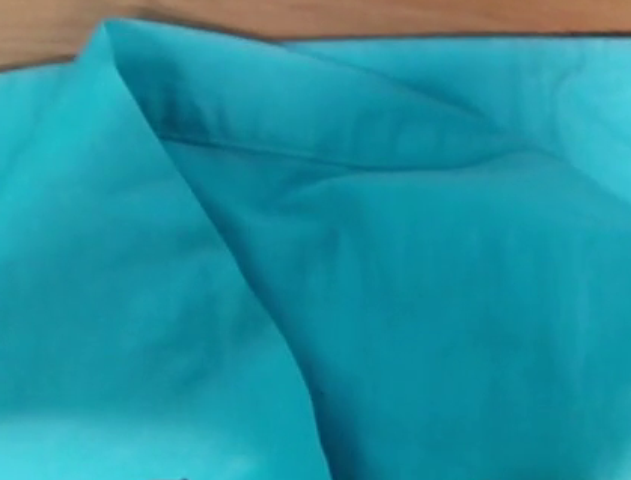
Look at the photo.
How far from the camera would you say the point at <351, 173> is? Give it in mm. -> I'd say 160 millimeters.
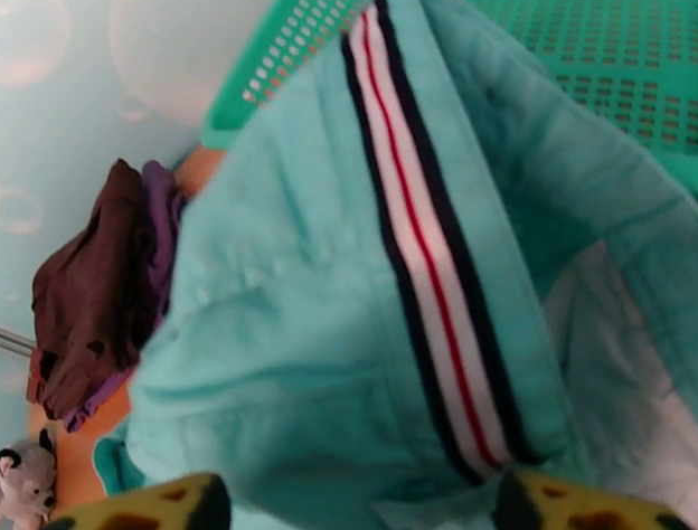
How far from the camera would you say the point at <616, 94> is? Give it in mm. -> I'd say 231 millimeters.
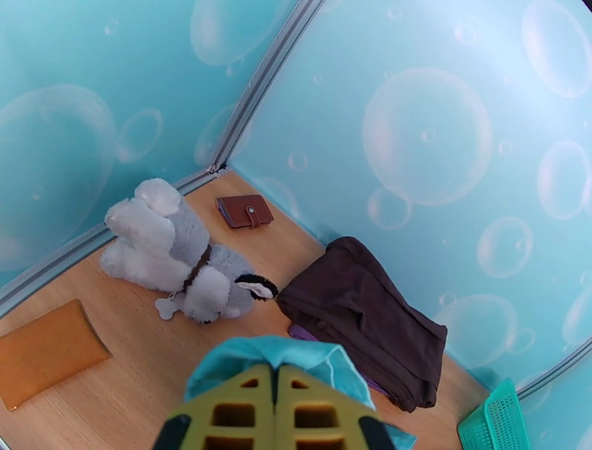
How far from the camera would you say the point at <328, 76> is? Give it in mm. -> I'd say 586 millimeters.
